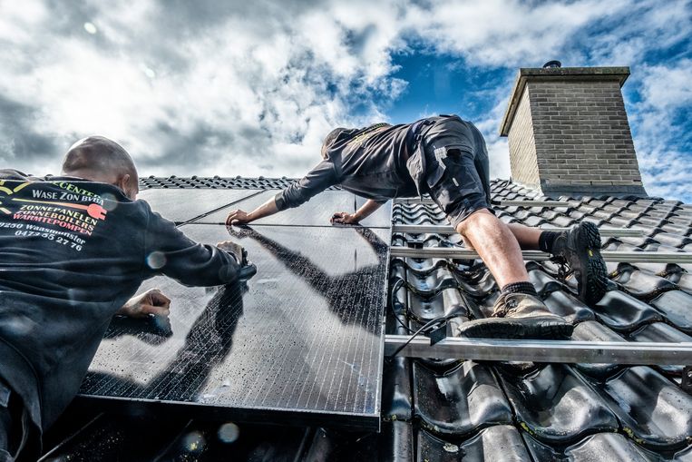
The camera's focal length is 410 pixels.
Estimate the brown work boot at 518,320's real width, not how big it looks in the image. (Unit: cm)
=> Side to side, the width of the brown work boot at 518,320 is about 13.1 cm.
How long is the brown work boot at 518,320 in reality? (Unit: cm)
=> In real life, the brown work boot at 518,320 is about 33.0 cm long.
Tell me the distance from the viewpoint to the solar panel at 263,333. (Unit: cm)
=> In camera coordinates, the solar panel at 263,333 has a depth of 118.7 cm.
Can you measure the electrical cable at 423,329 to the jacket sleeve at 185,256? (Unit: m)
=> The direct distance between the electrical cable at 423,329 and the jacket sleeve at 185,256 works out to 0.763 m.
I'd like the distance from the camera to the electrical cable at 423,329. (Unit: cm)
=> From the lens, the electrical cable at 423,329 is about 114.8 cm away.
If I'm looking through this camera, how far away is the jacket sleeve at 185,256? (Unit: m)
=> The jacket sleeve at 185,256 lies at roughly 1.307 m from the camera.
